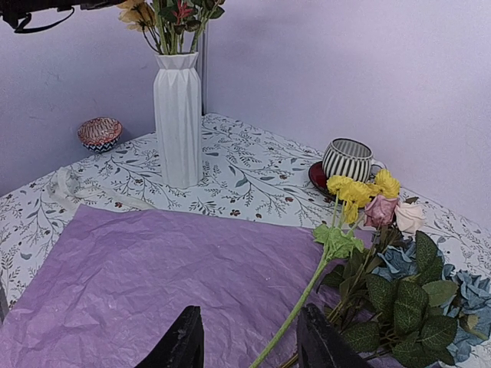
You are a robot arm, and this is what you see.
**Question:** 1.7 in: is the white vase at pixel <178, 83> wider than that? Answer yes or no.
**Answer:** yes

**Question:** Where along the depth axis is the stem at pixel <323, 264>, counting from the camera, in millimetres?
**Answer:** approximately 311 mm

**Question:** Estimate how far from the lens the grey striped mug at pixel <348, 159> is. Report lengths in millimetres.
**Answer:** approximately 449 mm

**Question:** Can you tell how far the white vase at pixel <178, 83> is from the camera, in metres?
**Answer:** approximately 0.372 m

